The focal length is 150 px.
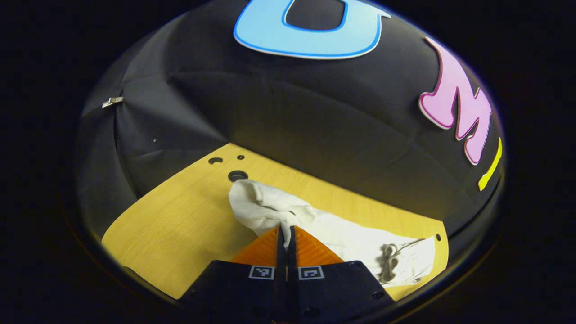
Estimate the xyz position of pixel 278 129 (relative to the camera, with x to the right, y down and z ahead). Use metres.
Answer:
(-0.021, -0.091, 0.311)

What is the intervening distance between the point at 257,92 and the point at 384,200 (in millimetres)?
484

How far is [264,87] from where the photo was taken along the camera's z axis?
0.783 feet

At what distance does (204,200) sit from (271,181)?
174mm

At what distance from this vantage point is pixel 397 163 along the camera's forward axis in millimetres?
263

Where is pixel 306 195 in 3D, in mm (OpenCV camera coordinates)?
(46, 85, 351)

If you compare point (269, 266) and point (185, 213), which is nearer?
point (269, 266)

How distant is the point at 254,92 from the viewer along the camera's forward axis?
9.92 inches

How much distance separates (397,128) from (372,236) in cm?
27.5

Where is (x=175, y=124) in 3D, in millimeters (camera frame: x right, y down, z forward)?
(-357, -147, 337)

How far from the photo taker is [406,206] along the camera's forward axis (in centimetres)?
35.1

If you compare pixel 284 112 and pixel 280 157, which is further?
pixel 280 157

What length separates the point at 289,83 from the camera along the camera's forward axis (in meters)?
0.222

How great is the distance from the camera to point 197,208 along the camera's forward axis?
243 mm

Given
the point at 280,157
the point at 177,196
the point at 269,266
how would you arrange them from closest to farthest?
the point at 269,266 → the point at 177,196 → the point at 280,157

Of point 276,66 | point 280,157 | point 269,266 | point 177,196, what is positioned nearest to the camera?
point 269,266

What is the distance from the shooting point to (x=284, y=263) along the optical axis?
0.076m

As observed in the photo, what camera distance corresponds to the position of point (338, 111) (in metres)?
0.236

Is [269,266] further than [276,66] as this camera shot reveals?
No

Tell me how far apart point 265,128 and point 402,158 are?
325 millimetres

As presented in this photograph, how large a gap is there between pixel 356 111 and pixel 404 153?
0.511 feet

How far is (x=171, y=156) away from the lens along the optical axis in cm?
38.5

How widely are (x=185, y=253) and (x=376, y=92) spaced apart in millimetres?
459
